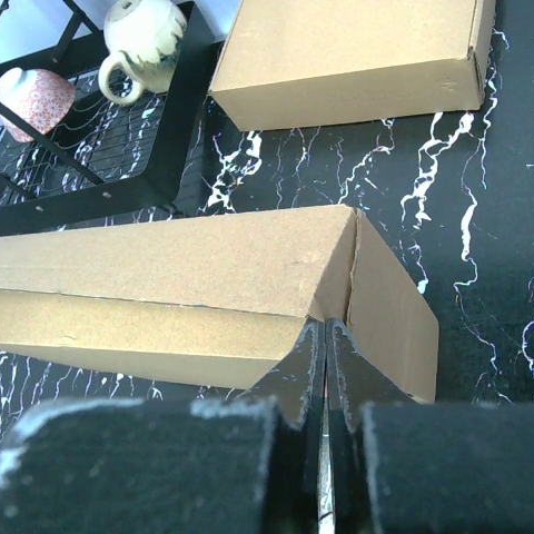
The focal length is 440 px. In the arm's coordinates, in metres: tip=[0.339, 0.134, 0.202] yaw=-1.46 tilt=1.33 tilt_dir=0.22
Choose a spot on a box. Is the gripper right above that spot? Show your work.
Box: pixel (302, 61)
Where the gripper would land: (435, 404)
Gap right in the image ~ -0.075 m
Gap up in the image ~ 0.297 m
Image right, in the arm's axes = (cos(yaw), sin(yaw)) = (cos(-1.46), sin(-1.46)) = (0.111, -0.994)
Image up, in the arm's axes = (-sin(yaw), cos(yaw)) = (0.994, 0.111)
Move = gap right * image right + gap up * image up = -0.075 * (0.111, -0.994) + 0.297 * (0.994, 0.111) = (0.287, 0.108) m
New position = tip + move = (0.339, 0.134) + (0.287, 0.108) = (0.626, 0.242) m
Length of the move = sqrt(0.287**2 + 0.108**2) = 0.307 m
Lined up (within 0.02 m)? 0.307 >= 0.02, so no
